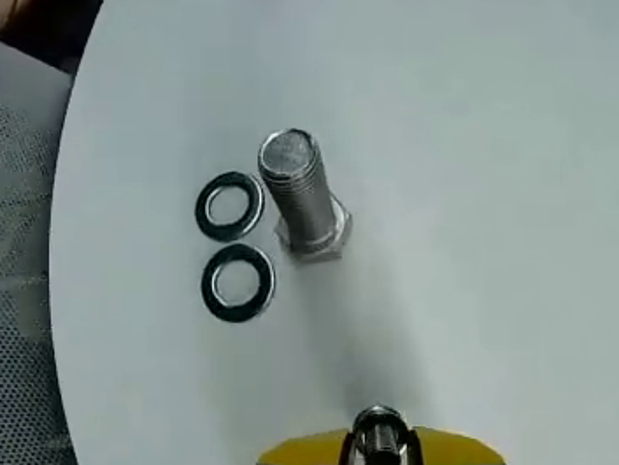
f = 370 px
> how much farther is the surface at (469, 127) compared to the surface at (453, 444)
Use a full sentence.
The depth of the surface at (469, 127) exceeds that of the surface at (453, 444) by 9.6 cm.
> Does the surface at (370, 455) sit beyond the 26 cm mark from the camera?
Nope.
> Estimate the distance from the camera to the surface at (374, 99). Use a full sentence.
Seen from the camera, the surface at (374, 99) lies at a depth of 19.5 cm.
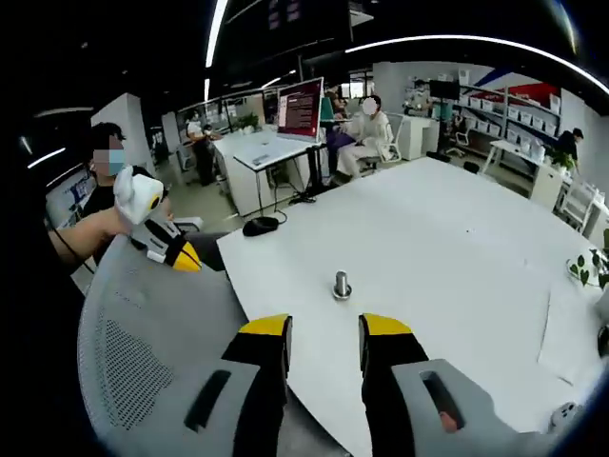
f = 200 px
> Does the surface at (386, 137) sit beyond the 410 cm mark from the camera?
Nope.
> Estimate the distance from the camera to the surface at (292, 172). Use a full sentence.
Seen from the camera, the surface at (292, 172) lies at a depth of 273.2 cm.
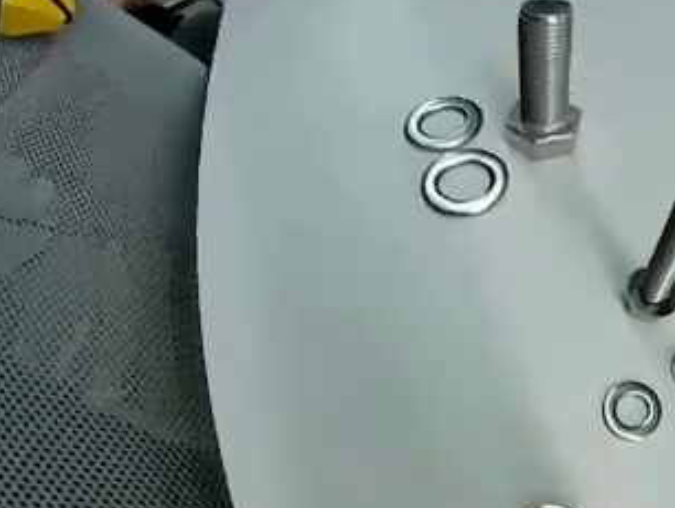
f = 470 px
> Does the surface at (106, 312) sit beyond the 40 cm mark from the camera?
Nope.
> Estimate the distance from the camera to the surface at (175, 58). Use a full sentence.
Seen from the camera, the surface at (175, 58) lies at a depth of 33.2 cm.
